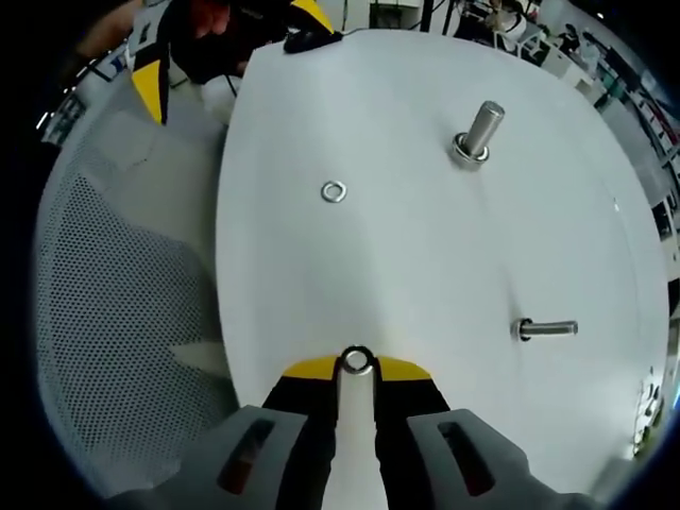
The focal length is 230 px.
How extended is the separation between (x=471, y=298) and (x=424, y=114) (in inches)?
7.24

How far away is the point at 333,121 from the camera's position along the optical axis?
187mm

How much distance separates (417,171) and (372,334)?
0.129 m

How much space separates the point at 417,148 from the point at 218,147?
21.1 cm

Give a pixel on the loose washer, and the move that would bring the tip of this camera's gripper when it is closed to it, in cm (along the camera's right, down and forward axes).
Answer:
(334, 190), offset (-1.5, -11.4, 3.9)

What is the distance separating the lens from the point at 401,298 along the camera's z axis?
142 mm

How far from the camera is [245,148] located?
0.605 ft

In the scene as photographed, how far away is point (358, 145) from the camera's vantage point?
17.7 cm

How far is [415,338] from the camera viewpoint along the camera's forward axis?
0.134 metres

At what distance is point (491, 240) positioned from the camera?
14.9cm

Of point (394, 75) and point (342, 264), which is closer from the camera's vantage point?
point (342, 264)

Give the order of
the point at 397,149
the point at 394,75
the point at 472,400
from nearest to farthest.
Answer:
the point at 472,400, the point at 397,149, the point at 394,75

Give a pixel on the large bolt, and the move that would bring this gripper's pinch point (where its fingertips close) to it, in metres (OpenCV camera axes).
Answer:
(477, 134), offset (0.096, -0.158, 0.008)

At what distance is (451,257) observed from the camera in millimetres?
147

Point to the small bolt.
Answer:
[545, 329]

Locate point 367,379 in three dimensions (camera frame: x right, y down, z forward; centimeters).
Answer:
(1.2, 7.6, 12.8)

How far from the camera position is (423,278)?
0.474 feet

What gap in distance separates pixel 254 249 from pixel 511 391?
0.226m

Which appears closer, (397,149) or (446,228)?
(446,228)

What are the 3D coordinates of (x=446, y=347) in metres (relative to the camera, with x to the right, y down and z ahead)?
(0.065, 0.058, 0.131)
